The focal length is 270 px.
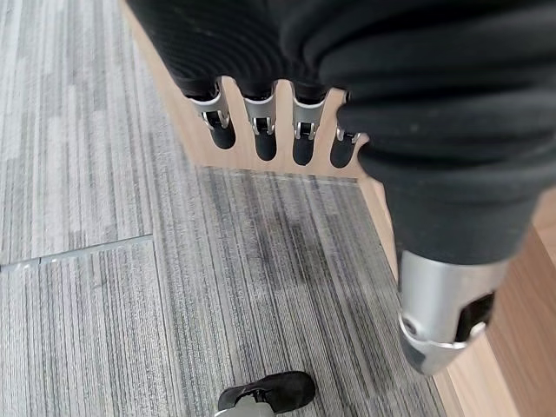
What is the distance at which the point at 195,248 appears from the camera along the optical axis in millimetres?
622

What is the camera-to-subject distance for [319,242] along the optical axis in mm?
654

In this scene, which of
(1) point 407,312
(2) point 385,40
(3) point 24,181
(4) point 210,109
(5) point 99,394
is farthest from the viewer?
(3) point 24,181

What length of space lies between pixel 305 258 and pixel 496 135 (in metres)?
0.598

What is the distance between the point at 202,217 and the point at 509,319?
27.18 inches

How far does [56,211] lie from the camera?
619 mm

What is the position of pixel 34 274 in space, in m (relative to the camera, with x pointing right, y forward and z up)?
(-0.524, 0.573, -0.108)

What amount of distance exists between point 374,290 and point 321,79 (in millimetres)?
624

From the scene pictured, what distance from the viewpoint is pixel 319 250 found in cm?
64.8

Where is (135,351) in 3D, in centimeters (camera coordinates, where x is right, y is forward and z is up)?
(-29.8, 54.8, -25.6)

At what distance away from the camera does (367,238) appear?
669 mm

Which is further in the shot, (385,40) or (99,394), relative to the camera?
(99,394)

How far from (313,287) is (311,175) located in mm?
287

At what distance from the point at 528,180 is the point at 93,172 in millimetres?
794

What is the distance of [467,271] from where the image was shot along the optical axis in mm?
63

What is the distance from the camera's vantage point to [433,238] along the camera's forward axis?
6.3 centimetres

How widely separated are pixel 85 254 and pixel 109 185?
0.169 meters

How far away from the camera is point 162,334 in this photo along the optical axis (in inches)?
22.10

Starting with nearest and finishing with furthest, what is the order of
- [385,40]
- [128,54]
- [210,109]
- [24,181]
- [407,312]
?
[385,40] < [407,312] < [210,109] < [24,181] < [128,54]

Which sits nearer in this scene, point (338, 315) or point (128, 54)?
point (338, 315)

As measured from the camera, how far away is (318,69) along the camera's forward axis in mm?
68

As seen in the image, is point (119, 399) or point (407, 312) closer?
point (407, 312)

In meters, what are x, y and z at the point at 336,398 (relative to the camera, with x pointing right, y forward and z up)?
(0.106, 0.553, -0.353)
